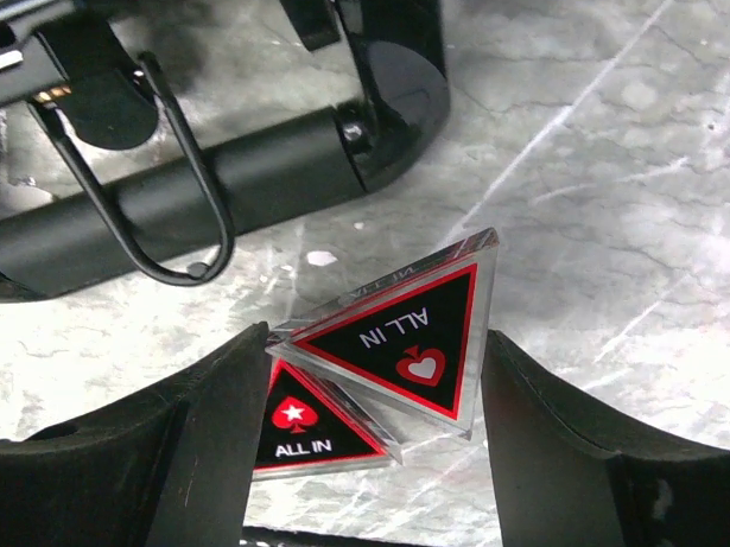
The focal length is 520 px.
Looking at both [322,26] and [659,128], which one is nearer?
[322,26]

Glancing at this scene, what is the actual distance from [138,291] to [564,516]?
0.433 feet

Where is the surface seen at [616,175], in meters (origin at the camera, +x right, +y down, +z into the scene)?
(0.073, -0.029, 0.145)

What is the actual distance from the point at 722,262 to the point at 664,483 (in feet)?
0.49

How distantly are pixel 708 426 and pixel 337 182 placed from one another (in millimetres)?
190

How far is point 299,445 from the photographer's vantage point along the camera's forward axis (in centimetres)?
18.5

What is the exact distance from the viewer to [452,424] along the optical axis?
0.16 m

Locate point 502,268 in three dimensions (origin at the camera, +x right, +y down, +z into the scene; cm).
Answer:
(4.3, -0.1, 15.9)

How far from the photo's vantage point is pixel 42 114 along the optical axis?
0.11m

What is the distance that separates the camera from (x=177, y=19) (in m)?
0.12

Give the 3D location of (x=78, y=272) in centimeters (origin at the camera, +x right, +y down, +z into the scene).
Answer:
(-7.1, 0.0, 13.1)

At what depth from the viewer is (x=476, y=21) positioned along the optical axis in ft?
0.40

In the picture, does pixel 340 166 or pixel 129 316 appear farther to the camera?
pixel 129 316

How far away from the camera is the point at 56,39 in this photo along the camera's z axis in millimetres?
80

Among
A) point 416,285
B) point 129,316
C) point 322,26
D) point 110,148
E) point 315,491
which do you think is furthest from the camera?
point 315,491

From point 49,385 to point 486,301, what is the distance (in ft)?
0.47

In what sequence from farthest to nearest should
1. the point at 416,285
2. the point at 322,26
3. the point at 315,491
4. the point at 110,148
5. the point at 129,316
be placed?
1. the point at 315,491
2. the point at 129,316
3. the point at 416,285
4. the point at 110,148
5. the point at 322,26

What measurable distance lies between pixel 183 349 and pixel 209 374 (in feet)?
0.23

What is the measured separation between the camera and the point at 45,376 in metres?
0.17

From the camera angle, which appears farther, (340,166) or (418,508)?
(418,508)

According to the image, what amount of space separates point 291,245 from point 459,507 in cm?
14.5

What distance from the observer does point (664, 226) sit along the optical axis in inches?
6.06

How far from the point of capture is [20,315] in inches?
6.30
